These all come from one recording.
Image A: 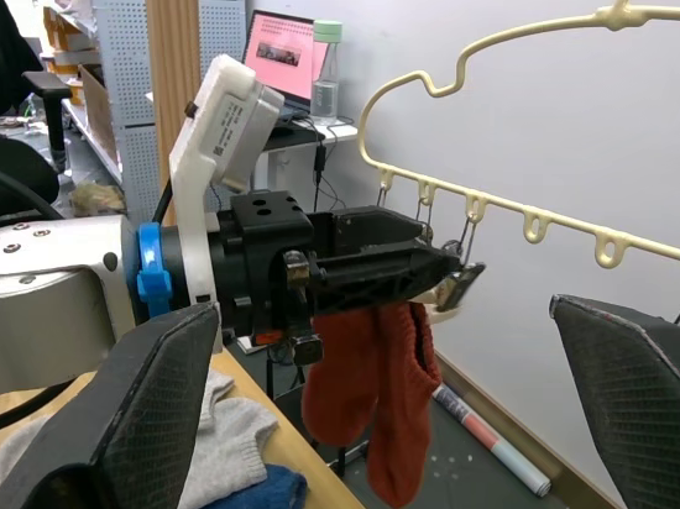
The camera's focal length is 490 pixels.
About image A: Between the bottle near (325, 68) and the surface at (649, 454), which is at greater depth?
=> the bottle near (325, 68)
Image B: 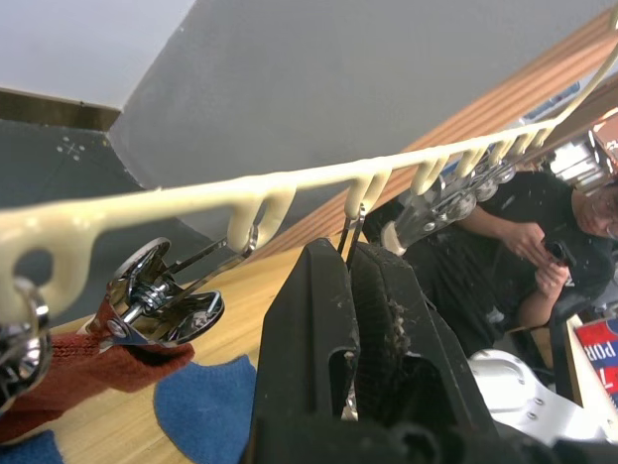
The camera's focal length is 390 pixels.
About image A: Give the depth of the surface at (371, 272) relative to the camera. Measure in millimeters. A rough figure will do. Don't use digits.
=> two hundred five millimetres
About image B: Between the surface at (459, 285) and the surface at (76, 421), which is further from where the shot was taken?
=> the surface at (459, 285)
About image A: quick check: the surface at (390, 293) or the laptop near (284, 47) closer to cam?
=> the surface at (390, 293)
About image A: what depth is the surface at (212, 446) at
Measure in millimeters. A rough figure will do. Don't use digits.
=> three hundred eighty-four millimetres
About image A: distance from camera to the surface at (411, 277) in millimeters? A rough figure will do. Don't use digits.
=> two hundred thirteen millimetres
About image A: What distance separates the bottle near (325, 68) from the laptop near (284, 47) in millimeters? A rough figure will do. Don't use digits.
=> one hundred sixty-two millimetres
